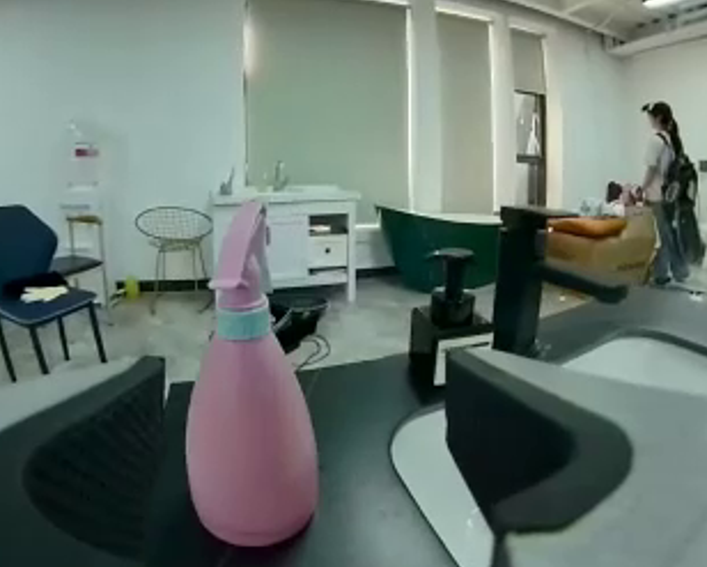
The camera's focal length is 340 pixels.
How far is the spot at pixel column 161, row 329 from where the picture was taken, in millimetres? 2009 millimetres.
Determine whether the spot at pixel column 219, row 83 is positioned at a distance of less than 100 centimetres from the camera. No.
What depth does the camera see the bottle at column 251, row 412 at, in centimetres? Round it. 19 centimetres.
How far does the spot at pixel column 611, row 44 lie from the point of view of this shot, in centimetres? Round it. 339 centimetres.
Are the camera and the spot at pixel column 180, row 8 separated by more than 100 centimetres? Yes.
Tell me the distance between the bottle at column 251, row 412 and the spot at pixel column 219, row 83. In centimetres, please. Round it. 278 centimetres.
